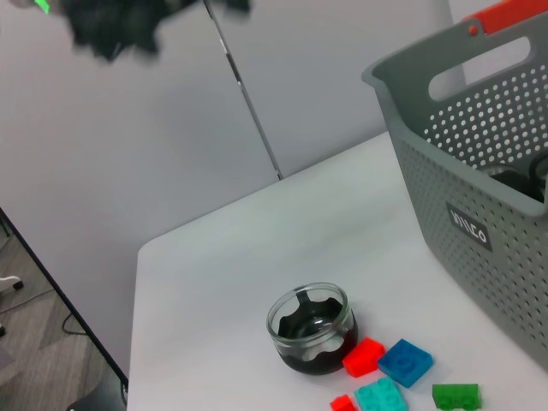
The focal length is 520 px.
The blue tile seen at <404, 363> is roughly 3.2 cm across.
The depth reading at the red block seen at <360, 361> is 42.7 cm.
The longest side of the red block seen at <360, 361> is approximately 3.5 cm.
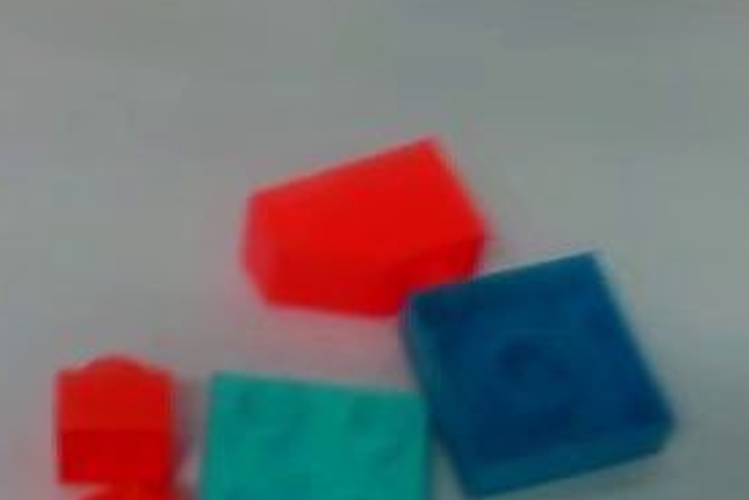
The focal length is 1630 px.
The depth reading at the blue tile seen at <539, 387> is 24.0 cm.
